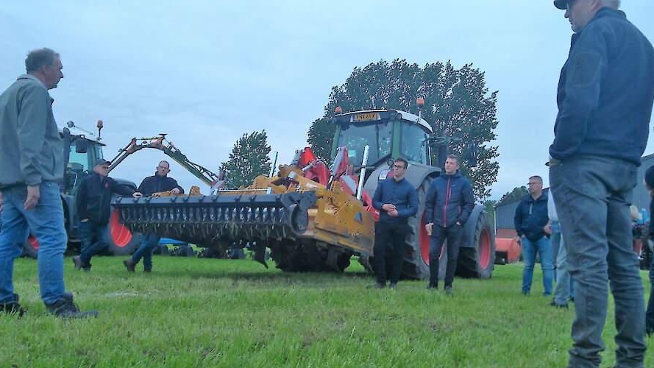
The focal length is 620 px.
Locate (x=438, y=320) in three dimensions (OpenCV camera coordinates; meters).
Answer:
(0.84, 1.03, 4.65)

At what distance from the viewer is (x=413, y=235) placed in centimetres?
845

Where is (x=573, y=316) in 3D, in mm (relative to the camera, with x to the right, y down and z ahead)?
(2255, 1215, 5621)

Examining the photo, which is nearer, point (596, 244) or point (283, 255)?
point (596, 244)

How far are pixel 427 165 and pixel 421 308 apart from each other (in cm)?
553

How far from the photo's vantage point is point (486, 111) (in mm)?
38913

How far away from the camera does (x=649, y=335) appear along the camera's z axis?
4.83 metres

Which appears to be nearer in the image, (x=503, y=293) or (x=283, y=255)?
(x=503, y=293)

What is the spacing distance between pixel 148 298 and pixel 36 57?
2094mm

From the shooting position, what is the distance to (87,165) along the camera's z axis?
13.8 metres

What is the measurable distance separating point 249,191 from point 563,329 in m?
4.70

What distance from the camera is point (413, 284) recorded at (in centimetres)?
811

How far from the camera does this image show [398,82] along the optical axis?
131 ft

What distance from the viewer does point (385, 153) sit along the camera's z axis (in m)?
10.1

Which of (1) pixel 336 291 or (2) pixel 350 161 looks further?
(2) pixel 350 161

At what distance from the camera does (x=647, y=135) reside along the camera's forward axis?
335cm

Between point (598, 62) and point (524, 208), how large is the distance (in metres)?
5.41

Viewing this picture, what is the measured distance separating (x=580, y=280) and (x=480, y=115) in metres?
36.9

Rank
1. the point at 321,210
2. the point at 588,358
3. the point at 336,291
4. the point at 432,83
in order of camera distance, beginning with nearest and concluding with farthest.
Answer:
the point at 588,358 < the point at 336,291 < the point at 321,210 < the point at 432,83

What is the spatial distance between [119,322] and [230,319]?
28.8 inches

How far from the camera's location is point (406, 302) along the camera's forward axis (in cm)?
566

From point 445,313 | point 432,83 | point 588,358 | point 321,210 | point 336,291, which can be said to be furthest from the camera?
point 432,83

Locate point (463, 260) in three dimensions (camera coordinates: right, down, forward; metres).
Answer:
(2.31, 1.30, 10.39)
